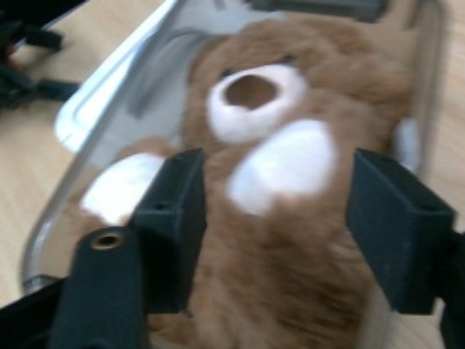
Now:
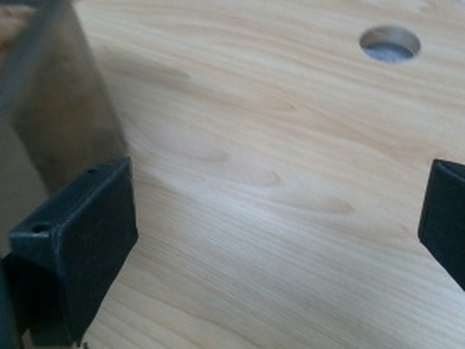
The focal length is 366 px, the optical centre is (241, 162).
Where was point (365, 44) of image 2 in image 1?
out of view
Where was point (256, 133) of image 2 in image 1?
out of view
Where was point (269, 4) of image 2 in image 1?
out of view
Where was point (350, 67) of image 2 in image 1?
out of view
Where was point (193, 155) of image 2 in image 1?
[440, 174]
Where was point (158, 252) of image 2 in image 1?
hidden
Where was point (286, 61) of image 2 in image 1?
out of view
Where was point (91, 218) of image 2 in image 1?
on the gripper
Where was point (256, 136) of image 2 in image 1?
out of view
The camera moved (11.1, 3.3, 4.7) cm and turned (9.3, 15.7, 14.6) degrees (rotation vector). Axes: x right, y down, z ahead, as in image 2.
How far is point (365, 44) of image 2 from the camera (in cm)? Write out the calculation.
Same point in image 1: out of view, so can't triangulate
Depth ~ 31.6 cm
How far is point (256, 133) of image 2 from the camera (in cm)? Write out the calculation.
Same point in image 1: out of view, so can't triangulate
Depth ~ 26.9 cm
